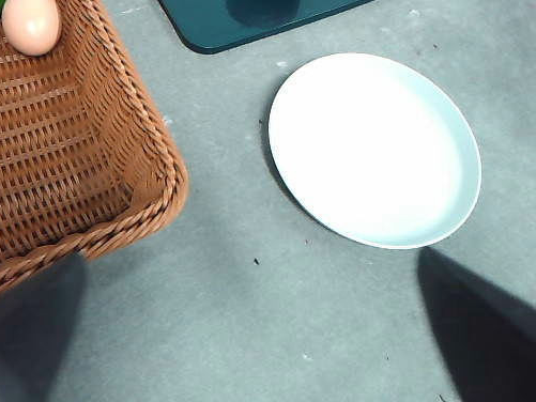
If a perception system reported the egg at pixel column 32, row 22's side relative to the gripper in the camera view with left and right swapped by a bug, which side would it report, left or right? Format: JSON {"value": "right"}
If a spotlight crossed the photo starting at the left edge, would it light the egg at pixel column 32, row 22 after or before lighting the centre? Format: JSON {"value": "before"}
